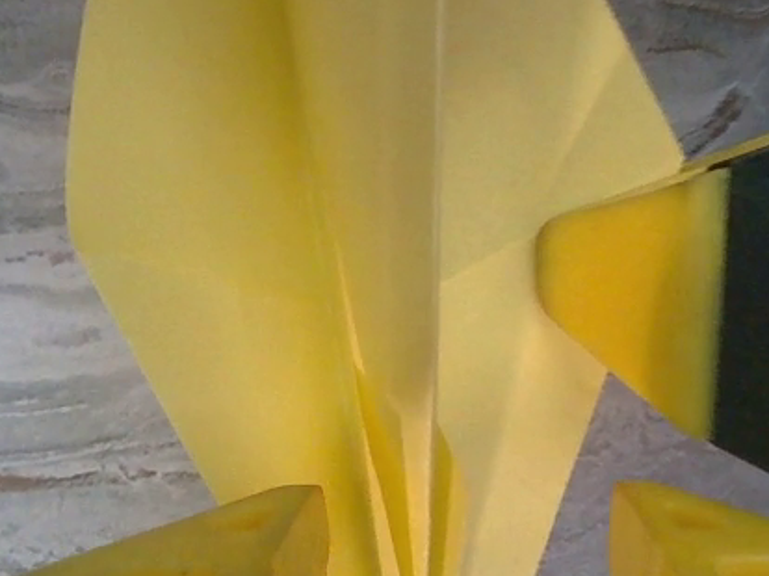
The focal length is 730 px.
Give the end-effector-frame move to the slim pale-yellow folded paper dart at (x=353, y=175), all three parts. Answer in a sentence. That's 18 millimeters left, 32 millimeters up and 42 millimeters forward.
